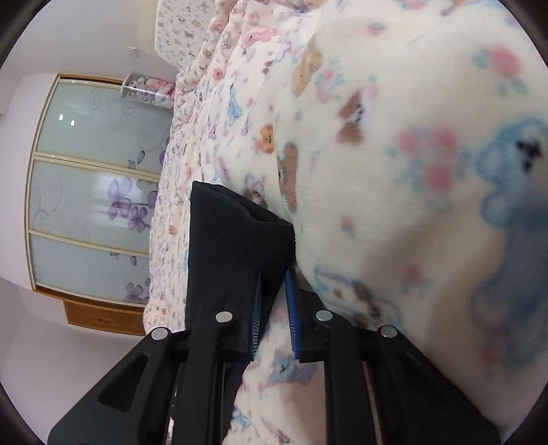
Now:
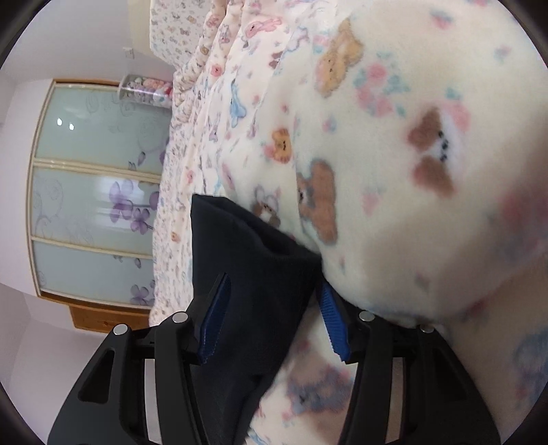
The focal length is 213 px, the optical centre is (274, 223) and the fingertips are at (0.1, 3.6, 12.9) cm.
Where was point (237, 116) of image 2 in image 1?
[234, 116]
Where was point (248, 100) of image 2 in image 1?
[244, 102]
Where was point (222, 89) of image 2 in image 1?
[221, 92]
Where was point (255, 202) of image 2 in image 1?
[246, 189]
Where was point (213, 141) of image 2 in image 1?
[212, 139]
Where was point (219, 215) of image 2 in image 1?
[216, 198]
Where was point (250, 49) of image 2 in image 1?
[248, 56]
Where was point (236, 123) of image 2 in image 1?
[233, 122]
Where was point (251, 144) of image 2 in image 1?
[244, 139]
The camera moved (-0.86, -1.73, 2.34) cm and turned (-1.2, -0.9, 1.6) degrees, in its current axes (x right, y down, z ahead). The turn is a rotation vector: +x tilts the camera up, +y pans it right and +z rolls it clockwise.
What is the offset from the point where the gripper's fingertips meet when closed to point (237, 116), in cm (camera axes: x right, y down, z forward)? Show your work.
In image 1: (234, 116)
Lens distortion: too large to triangulate
Depth ≈ 18.1 cm
Right of the camera ≈ -3.5 cm
Down from the camera ≈ -10.2 cm
Offset = (right, down, depth) - fingertips = (-3.5, -10.2, 18.1) - (0.1, 3.6, 12.9) = (-3.6, -13.8, 5.2) cm
Would closing now pinch that exact spot? no
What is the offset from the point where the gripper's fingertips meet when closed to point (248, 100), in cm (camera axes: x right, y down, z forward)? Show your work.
In image 1: (244, 102)
Lens distortion: too large to triangulate
Depth ≈ 16.2 cm
Right of the camera ≈ -2.2 cm
Down from the camera ≈ -10.7 cm
Offset = (right, down, depth) - fingertips = (-2.2, -10.7, 16.2) - (0.1, 3.6, 12.9) = (-2.3, -14.3, 3.3) cm
Would closing now pinch that exact spot? no
